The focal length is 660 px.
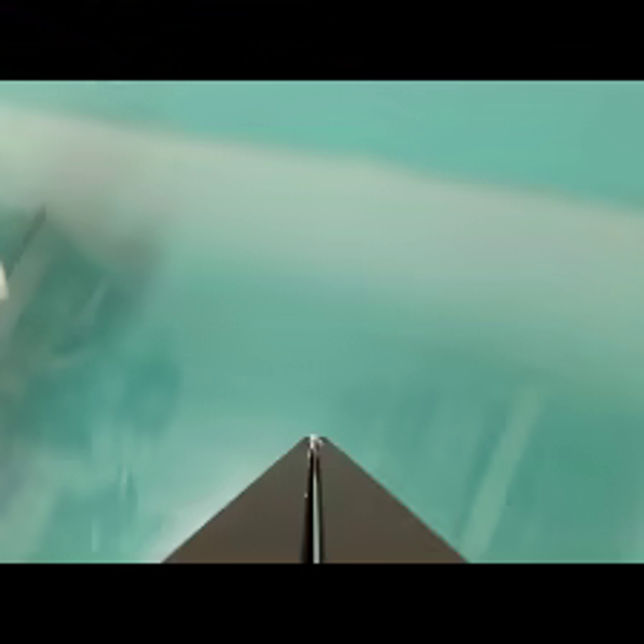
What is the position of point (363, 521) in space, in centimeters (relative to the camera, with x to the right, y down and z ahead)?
(1.5, 2.9, 11.7)

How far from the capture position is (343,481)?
136mm

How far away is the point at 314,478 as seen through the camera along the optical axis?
14.3 centimetres

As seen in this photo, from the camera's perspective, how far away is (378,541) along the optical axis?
0.11 m

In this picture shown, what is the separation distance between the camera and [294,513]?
12.4cm

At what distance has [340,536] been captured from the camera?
0.386 feet

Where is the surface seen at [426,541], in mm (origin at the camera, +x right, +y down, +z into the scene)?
(25, 31, 111)

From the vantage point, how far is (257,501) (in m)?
0.13

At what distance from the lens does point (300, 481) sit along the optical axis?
138mm

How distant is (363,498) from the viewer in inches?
5.02

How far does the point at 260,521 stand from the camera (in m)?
0.12
